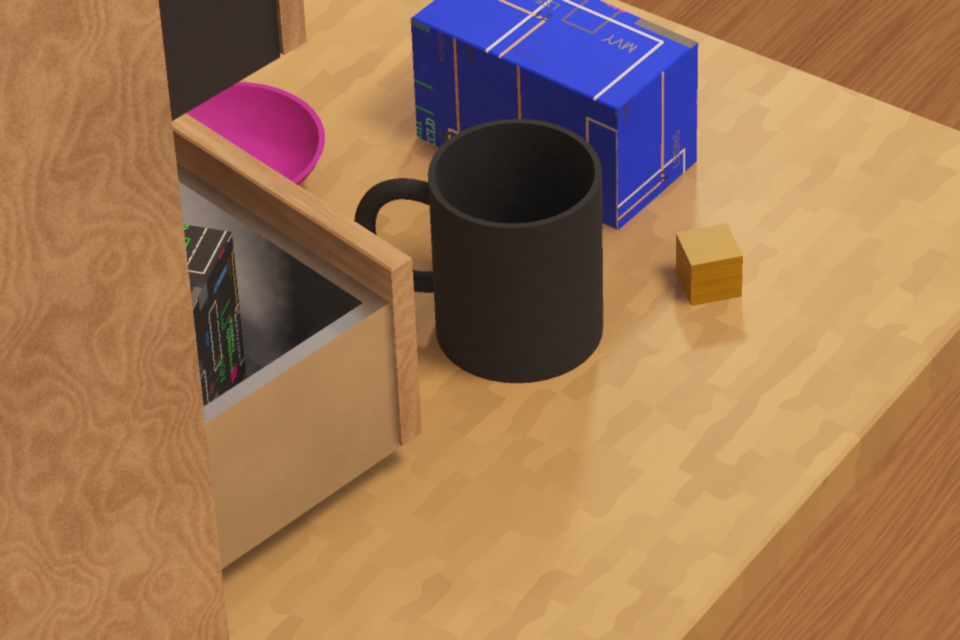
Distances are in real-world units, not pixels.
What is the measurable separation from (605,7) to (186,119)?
238 mm

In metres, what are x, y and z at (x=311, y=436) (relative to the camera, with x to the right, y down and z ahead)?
(-0.071, 0.049, 1.500)

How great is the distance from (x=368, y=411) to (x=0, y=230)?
0.295 metres

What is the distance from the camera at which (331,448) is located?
151.5cm

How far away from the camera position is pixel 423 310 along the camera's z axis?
1643 millimetres

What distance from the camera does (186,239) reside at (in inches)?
59.88

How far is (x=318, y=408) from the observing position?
4.902 feet

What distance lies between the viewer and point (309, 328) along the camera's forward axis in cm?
154.1

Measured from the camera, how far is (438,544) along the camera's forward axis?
152.7 cm

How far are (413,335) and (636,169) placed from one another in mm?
202

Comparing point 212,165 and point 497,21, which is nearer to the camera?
point 212,165

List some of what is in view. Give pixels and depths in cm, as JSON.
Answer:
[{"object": "mug", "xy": [507, 272], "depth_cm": 156.0}, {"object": "block", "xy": [709, 264], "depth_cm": 162.6}]

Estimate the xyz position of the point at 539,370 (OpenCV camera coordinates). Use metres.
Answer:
(0.027, 0.023, 1.599)

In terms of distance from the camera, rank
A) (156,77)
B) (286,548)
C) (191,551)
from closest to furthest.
(156,77) < (191,551) < (286,548)

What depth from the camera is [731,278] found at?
1635mm

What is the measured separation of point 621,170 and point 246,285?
0.203 meters

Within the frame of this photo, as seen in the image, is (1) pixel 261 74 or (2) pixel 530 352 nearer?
(2) pixel 530 352

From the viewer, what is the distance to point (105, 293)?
1.321 m
